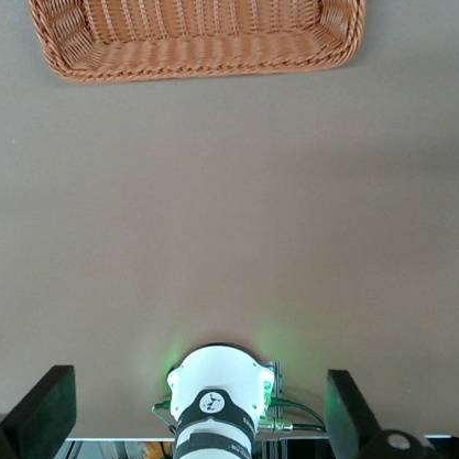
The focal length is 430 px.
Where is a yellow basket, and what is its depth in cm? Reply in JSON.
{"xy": [113, 22], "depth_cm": 49.7}
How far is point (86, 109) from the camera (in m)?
0.55
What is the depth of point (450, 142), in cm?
55.0
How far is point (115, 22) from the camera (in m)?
0.50
